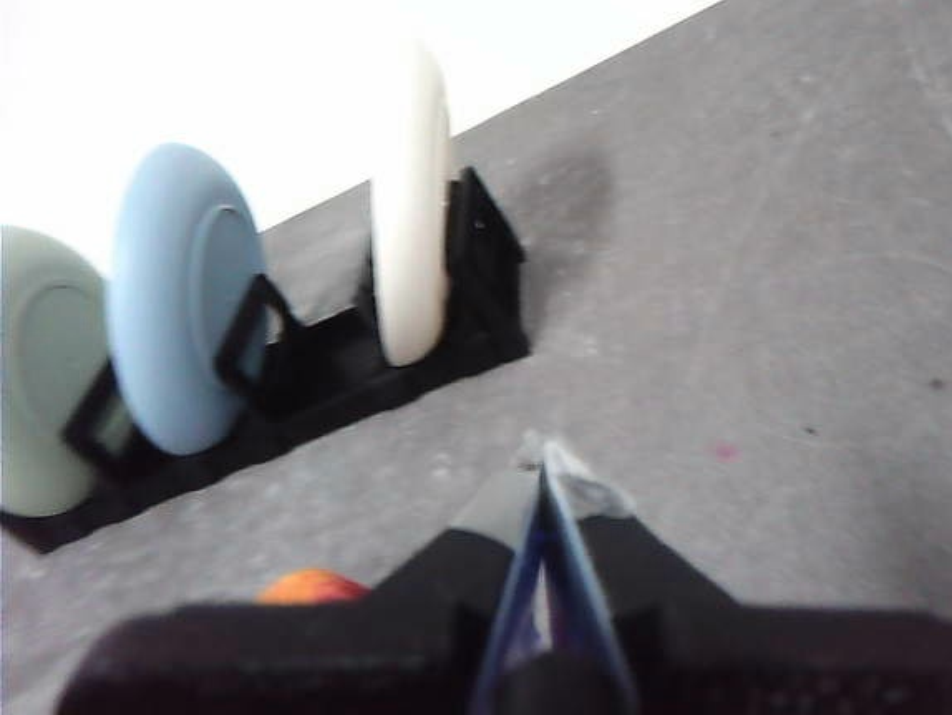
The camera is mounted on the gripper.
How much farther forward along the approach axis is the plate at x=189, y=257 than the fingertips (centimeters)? roughly 29 centimeters
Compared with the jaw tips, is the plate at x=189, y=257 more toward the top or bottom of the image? top
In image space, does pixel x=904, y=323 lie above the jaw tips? yes
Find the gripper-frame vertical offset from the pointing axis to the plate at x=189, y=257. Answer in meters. down: 0.05 meters
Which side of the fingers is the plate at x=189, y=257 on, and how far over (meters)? left: 0.20 meters
